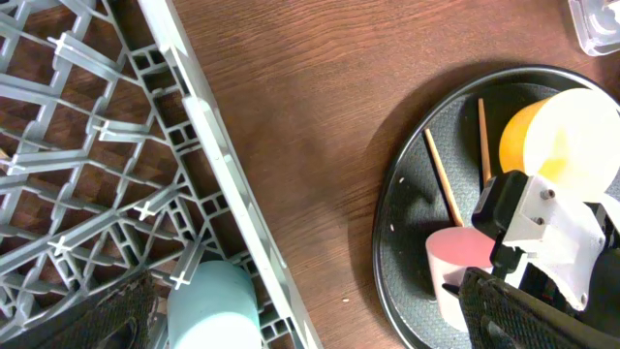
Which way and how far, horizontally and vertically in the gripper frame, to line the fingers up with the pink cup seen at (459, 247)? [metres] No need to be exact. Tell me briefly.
Shift 0.14 m to the right and 0.12 m down.
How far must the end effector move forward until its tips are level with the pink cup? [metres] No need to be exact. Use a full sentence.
Ignoring sideways offset, the pink cup is ahead of the fingertips along the gripper's pointing direction by 0.16 m.
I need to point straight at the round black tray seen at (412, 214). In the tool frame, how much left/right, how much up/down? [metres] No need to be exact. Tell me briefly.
You'd move 0.11 m to the right and 0.11 m down.
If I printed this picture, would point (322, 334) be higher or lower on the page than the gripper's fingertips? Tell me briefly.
In the picture, point (322, 334) appears lower than the gripper's fingertips.
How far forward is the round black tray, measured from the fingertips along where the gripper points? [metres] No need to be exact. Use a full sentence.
The gripper's remaining advance to be level with the round black tray is 0.21 m.
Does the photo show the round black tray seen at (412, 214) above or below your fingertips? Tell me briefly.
The round black tray seen at (412, 214) appears above the fingertips in the photo.
